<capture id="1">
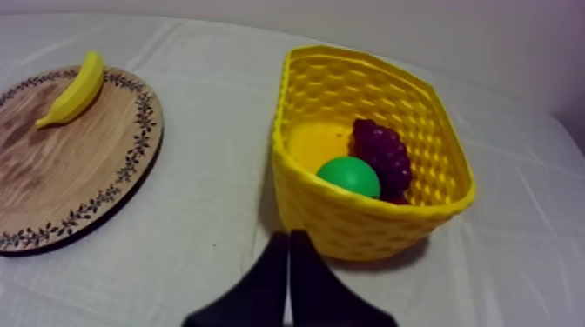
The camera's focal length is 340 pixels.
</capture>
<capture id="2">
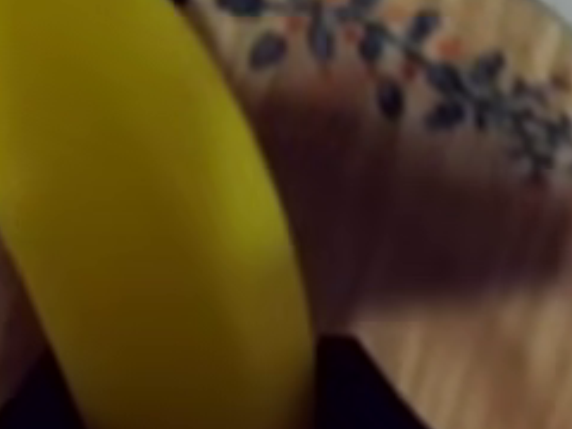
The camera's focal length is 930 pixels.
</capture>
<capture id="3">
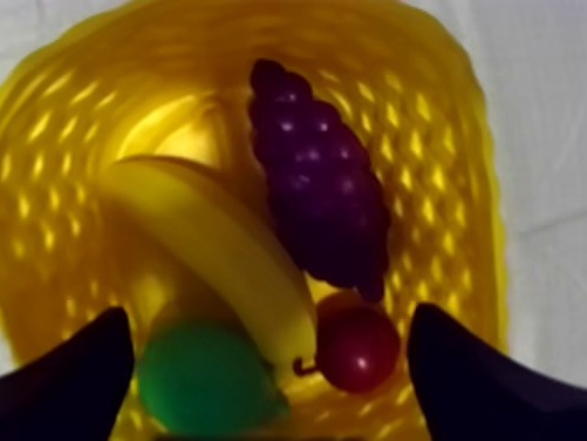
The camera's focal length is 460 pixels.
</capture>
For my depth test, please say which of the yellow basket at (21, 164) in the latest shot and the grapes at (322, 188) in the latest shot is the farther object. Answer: The grapes.
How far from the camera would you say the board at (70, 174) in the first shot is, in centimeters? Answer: 29.5 cm.
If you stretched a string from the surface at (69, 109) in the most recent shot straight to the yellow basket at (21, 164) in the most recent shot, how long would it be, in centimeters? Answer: 3.0 cm.
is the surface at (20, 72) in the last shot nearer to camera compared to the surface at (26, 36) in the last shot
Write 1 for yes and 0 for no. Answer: 1
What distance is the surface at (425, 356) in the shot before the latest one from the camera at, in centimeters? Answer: 18.2 cm.
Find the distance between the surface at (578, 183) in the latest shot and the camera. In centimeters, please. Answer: 26.6 cm.
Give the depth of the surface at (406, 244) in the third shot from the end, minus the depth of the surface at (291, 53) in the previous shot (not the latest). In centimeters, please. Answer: 12.1 cm.
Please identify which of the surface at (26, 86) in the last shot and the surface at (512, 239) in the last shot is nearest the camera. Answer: The surface at (26, 86) in the last shot.
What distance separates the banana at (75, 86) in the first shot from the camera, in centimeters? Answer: 34.3 cm.
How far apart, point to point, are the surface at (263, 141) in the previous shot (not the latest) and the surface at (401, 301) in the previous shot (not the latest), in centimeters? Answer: 4.2 cm.
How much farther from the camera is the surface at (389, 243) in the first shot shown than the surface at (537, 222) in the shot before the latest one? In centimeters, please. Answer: 9.6 cm.
